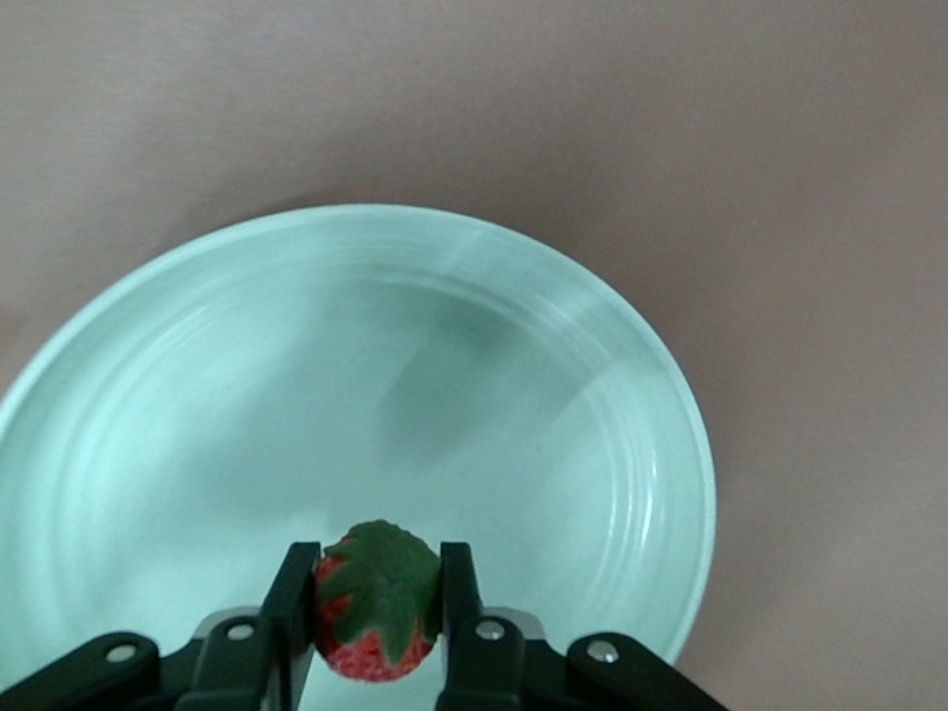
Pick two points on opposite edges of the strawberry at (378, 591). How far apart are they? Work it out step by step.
True size ≈ 3.3 cm
Edges: (378, 521), (378, 681)
Size in the image = 681 - 521 = 160 px
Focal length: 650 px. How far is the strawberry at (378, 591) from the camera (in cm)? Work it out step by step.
Distance from the camera = focal length · true size / size in the image = 650 · 3.3 / 160 = 13.4 cm
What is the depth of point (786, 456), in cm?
21.5
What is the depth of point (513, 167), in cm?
17.6
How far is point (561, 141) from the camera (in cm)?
17.6
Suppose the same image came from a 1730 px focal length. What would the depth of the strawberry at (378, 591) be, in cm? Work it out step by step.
Distance from the camera = focal length · true size / size in the image = 1730 · 3.3 / 160 = 35.7 cm
